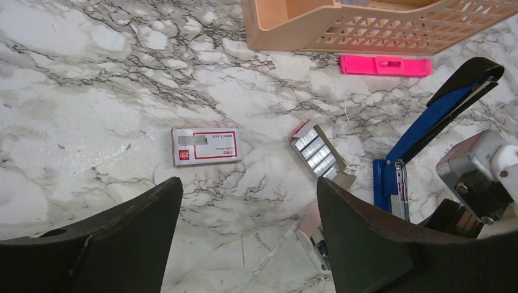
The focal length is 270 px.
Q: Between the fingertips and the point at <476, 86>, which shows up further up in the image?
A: The point at <476, 86>
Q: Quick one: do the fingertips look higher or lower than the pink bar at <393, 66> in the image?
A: Lower
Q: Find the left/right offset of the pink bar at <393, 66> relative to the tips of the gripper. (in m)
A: right by 0.198
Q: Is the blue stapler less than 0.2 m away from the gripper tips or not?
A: No
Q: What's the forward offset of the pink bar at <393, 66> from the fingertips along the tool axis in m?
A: 0.251
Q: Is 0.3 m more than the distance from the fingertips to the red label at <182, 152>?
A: Yes
